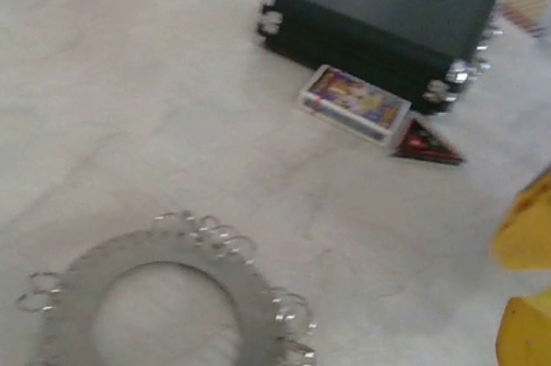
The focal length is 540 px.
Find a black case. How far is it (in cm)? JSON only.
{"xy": [391, 10], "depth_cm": 53.5}
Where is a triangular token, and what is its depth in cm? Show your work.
Location: (419, 143)
Edges: (402, 135), (458, 163)
Span in pixels = √((458 - 402)² + (163 - 135)²) = 63 px
Actual span ≈ 5.4 cm
Distance from the camera = focal length · actual span / span in pixels = 540 · 5.4 / 63 = 46.3 cm
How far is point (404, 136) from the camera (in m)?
0.483
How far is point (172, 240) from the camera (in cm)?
36.4
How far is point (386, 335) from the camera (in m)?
0.337
